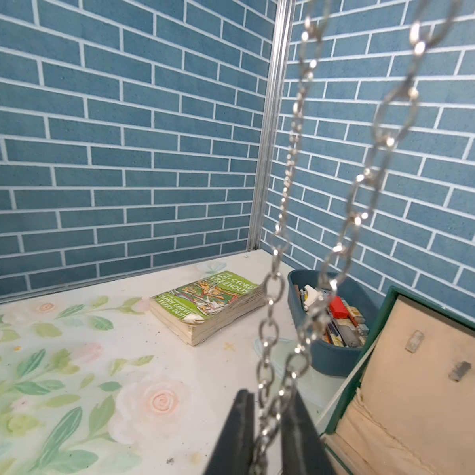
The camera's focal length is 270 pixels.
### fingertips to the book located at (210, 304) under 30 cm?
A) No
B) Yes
A

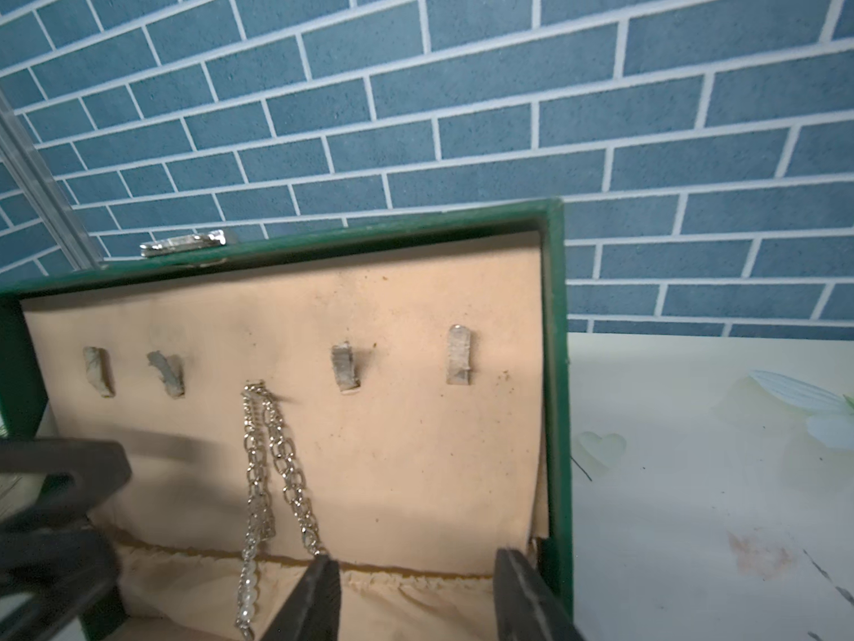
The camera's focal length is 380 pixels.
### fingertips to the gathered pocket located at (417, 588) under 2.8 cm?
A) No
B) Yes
A

